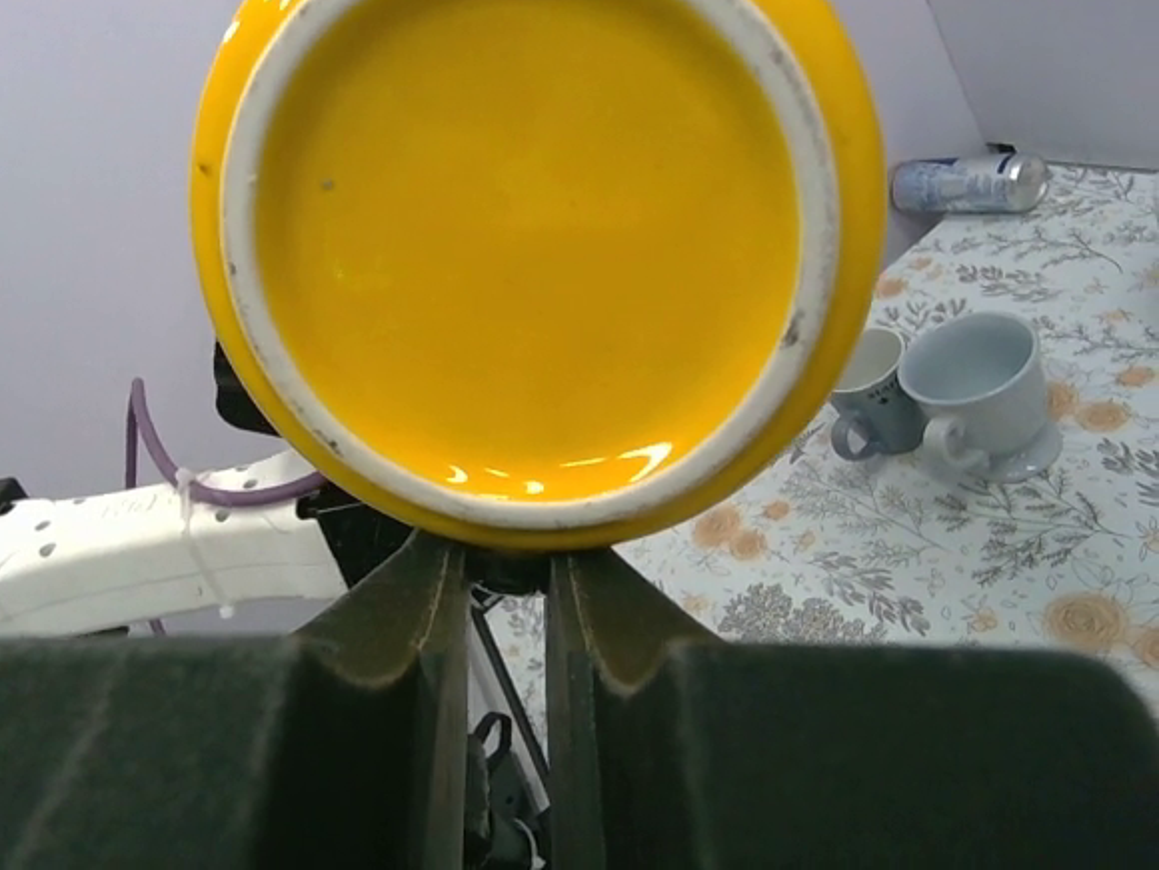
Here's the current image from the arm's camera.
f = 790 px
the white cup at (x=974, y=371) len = 5 in
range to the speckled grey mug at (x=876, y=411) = 23 in
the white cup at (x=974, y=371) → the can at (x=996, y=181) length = 11 in
